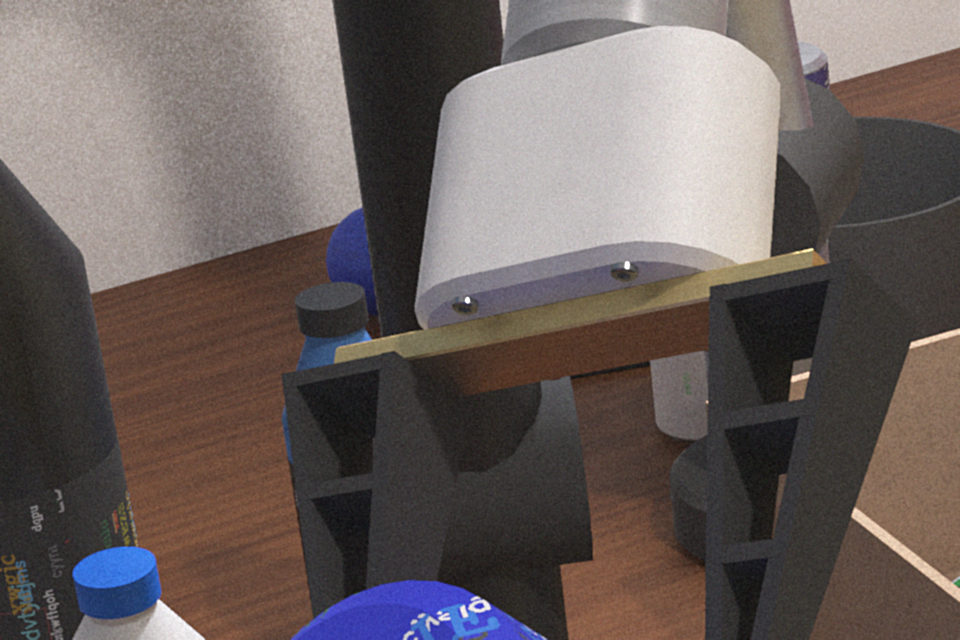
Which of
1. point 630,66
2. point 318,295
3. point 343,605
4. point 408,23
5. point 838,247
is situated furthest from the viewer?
point 838,247

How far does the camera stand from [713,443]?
42.9 centimetres

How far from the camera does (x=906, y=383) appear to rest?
112.1 cm

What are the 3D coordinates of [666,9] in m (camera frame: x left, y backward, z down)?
(-0.035, -0.477, -0.058)

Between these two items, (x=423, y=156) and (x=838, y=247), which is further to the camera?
(x=838, y=247)

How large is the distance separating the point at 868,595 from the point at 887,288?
0.38 meters

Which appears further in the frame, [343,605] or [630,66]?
[630,66]

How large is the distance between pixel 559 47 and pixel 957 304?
2.993 feet

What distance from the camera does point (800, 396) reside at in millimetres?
1102

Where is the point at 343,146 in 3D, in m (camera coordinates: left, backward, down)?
(0.089, -1.661, -0.113)

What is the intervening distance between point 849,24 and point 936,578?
936mm

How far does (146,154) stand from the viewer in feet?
5.25

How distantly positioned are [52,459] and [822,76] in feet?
2.11

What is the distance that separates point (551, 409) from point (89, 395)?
232mm

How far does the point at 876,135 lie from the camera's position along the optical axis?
1467 mm

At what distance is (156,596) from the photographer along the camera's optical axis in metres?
0.92

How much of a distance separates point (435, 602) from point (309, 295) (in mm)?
708

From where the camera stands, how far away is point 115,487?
103.2 cm

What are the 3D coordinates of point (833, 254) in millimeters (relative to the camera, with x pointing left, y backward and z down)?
(-183, -1326, -34)

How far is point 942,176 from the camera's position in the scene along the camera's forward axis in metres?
1.45

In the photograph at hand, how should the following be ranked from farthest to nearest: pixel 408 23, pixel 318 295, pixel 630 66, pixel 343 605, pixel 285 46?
pixel 285 46
pixel 318 295
pixel 408 23
pixel 630 66
pixel 343 605

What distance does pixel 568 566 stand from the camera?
1.22 metres

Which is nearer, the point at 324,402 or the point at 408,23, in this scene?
the point at 324,402
